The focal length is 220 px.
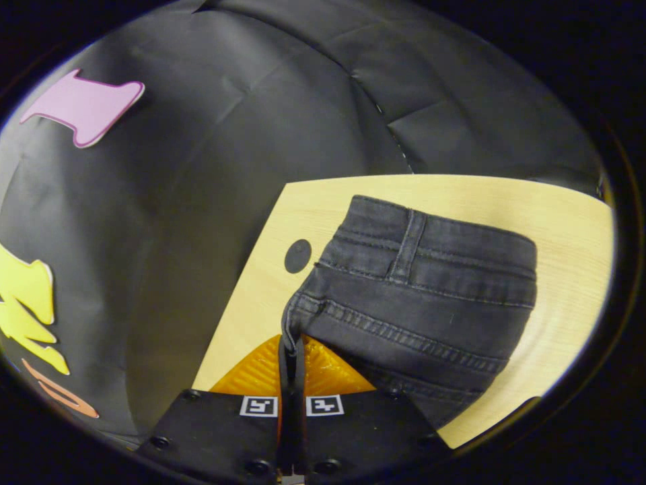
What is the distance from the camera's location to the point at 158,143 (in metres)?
0.238

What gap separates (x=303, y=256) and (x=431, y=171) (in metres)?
0.595

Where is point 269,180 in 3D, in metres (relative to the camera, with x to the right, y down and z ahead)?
(-0.099, -0.135, 0.388)

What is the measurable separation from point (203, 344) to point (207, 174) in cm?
36.1

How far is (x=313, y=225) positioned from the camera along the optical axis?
306 mm

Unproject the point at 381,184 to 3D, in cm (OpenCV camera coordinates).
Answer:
(7.3, -8.0, 25.1)

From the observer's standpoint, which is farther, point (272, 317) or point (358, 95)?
point (358, 95)

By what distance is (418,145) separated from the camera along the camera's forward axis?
1.864ft

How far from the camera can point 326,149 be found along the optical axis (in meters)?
0.420

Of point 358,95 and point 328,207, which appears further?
point 358,95

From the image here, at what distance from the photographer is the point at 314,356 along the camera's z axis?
10.8 centimetres

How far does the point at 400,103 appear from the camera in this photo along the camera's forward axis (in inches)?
18.18

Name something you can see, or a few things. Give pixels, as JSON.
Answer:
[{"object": "waist", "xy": [430, 249]}, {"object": "table", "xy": [564, 222]}]

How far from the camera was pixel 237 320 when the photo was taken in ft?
1.104

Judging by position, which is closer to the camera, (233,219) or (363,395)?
(363,395)

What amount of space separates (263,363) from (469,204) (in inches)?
8.42

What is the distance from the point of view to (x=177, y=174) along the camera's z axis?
0.274m

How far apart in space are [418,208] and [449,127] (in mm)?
530
